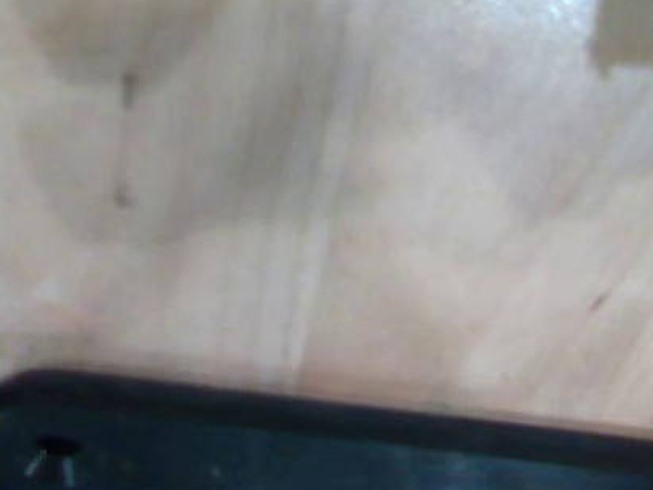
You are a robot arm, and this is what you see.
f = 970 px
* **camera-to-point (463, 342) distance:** 5 inches.
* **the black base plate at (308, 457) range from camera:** 5 inches.
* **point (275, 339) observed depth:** 5 inches.
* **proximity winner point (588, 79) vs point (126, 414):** Point (588, 79).
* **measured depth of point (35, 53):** 4 inches.
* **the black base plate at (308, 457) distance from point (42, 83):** 2 inches.
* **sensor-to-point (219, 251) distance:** 4 inches.
